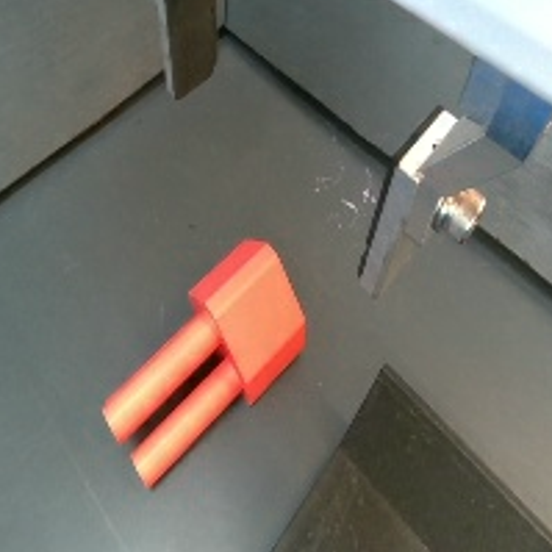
### How far off is the surface at (217, 101) from whoever took this picture in cm? A rough figure will do. Spell it out.
thirty-five centimetres

### How far off is the surface at (525, 381) from whoever took this picture in cm? A rough figure will do. Spell it out.
twenty-six centimetres

### How far off is the surface at (400, 214) from whoever took this picture in cm? A rough figure will do. Spell it out.
twelve centimetres

### How far off is the surface at (314, 464) from whoever took this picture in cm? A rough figure will do. Spell it out.
twenty-three centimetres

### How far off is the surface at (40, 450) from whoever took this picture in cm? A rough figure will do. Spell it out.
twenty-two centimetres

### How far off is the surface at (353, 425) from whoever took this picture in cm? A rough figure will do. Spell it out.
twenty-two centimetres

